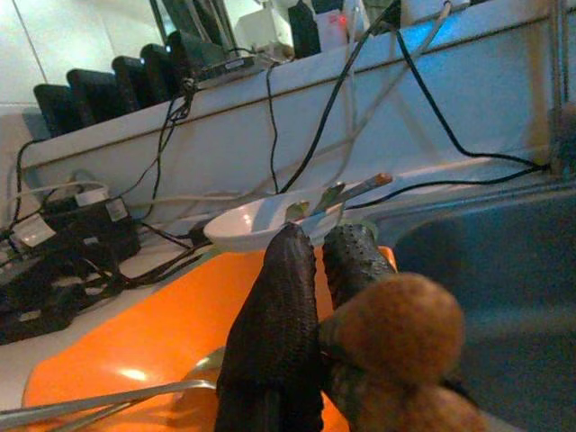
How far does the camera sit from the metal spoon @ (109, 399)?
18.9 cm
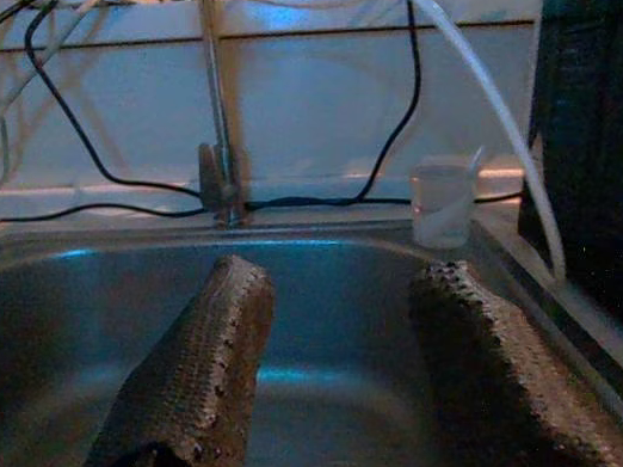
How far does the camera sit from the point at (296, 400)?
51.5 cm
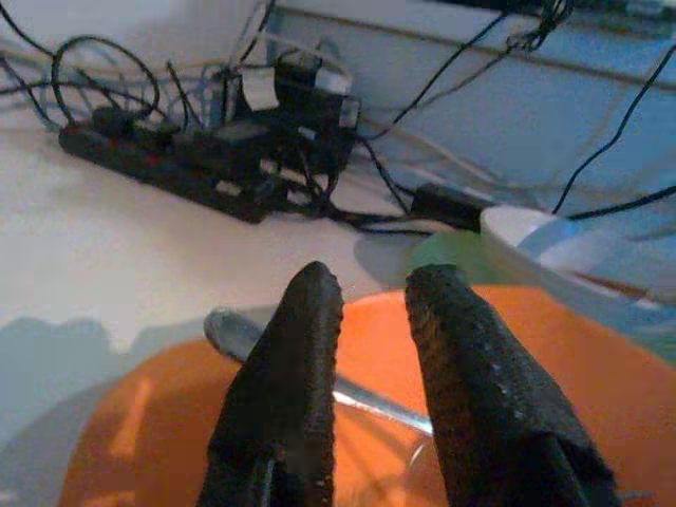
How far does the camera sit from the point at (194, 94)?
63.8 cm
